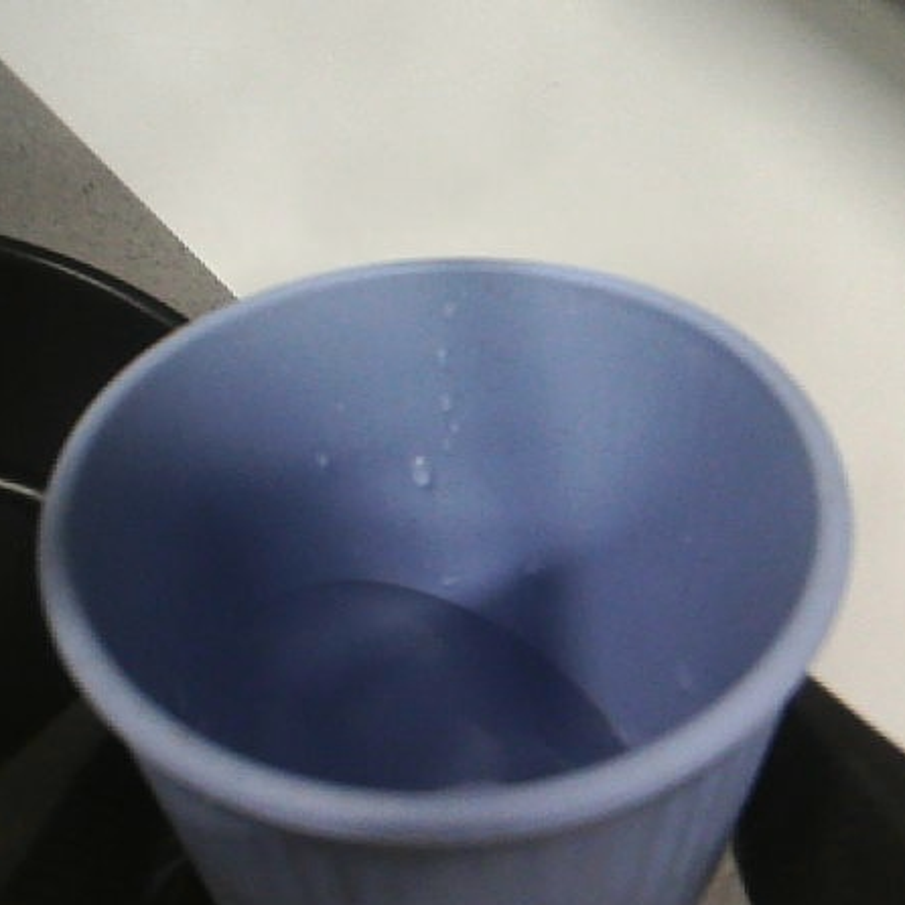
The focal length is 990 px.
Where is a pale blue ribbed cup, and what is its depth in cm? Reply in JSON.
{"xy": [544, 447], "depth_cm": 13.9}
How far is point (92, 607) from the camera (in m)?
0.10
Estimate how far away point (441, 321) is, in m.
0.13
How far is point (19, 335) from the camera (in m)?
0.26
